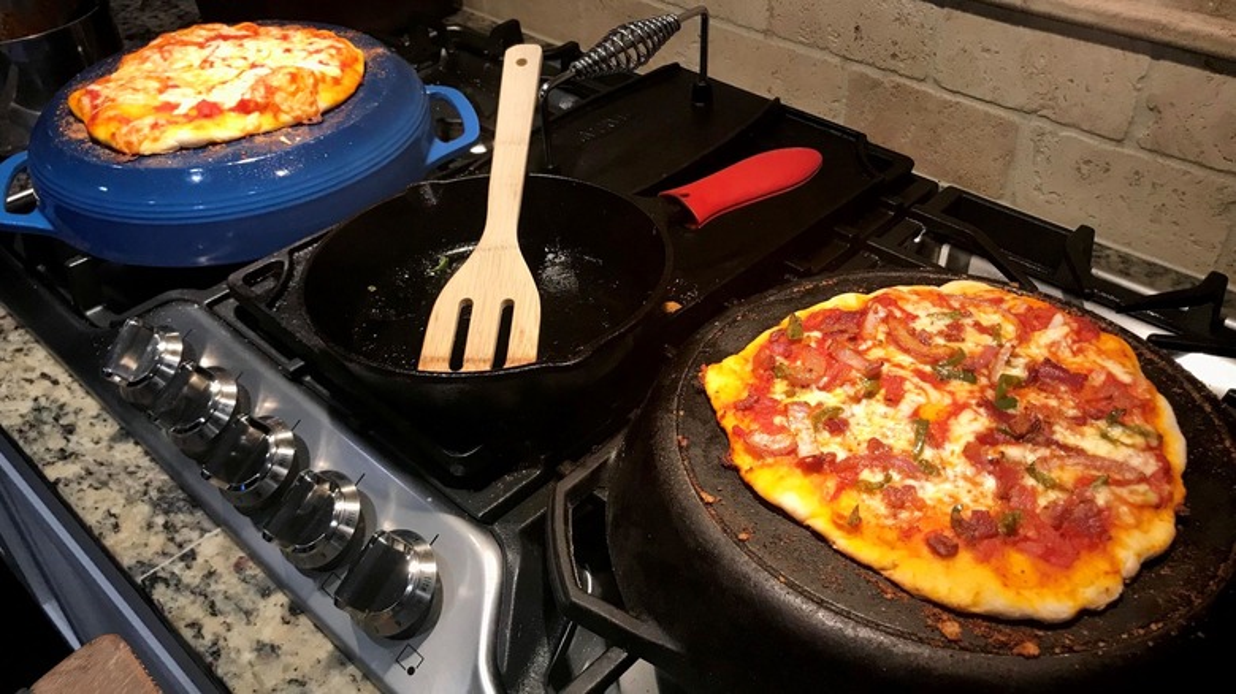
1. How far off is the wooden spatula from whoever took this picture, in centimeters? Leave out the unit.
87.5
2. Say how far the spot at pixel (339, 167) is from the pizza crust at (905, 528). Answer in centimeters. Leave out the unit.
53.5
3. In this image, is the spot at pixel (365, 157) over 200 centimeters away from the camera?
nope
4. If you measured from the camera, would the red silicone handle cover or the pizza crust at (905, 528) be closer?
pizza crust
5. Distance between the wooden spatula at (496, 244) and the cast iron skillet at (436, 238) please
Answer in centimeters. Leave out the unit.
9.7
